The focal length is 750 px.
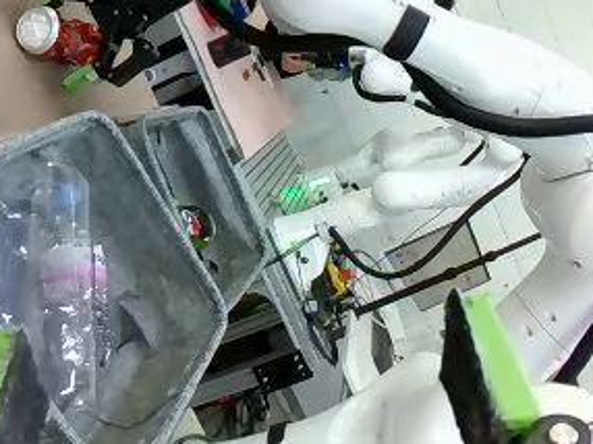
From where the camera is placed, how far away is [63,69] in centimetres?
79.4

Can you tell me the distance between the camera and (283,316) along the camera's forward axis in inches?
81.23

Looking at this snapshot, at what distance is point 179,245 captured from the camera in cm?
66.4

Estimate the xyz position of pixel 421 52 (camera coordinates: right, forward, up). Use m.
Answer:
(0.112, 0.641, 0.145)

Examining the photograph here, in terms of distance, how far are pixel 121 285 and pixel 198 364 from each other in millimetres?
129

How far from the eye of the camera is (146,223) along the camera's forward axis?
66.2cm

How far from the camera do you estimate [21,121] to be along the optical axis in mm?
668

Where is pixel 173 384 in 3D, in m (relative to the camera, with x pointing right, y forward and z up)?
(-0.095, 0.581, -0.130)

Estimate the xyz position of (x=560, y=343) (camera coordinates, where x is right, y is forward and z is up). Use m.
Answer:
(0.255, 0.691, -0.120)

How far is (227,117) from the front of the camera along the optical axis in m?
1.99

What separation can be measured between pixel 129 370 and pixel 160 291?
81 millimetres

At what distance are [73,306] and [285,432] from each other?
1.385 ft

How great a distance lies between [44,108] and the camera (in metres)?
0.72

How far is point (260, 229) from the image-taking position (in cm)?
102.4

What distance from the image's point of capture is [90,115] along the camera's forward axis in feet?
1.98
